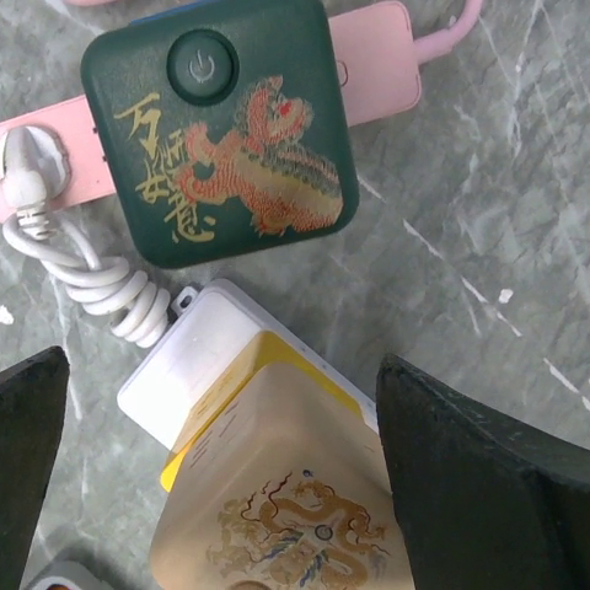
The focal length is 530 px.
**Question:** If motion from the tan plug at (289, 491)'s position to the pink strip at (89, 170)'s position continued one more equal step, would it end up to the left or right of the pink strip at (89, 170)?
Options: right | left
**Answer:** left

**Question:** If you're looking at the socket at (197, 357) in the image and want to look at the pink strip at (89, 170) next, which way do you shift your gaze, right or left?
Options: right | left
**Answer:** left

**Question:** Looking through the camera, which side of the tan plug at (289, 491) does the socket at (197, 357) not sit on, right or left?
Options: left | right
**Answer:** right

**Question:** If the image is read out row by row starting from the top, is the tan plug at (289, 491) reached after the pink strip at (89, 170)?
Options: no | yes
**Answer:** yes

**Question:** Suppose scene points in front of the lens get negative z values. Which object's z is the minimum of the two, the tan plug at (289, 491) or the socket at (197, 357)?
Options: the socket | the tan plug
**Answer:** the socket

